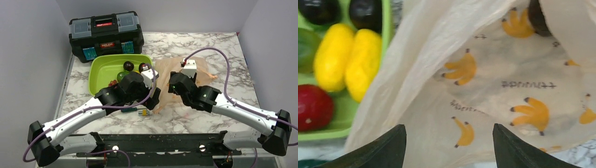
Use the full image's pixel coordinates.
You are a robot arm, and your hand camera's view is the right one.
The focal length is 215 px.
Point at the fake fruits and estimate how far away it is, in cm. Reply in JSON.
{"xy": [363, 62], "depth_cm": 31.0}
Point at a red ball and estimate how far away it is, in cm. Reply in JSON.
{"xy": [303, 106], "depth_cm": 29.8}
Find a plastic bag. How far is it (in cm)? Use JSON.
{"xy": [500, 95], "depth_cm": 34.0}
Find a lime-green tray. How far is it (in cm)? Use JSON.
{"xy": [384, 2], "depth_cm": 29.8}
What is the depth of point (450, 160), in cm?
26.4
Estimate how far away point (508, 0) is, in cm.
16.1
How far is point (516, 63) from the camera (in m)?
0.34
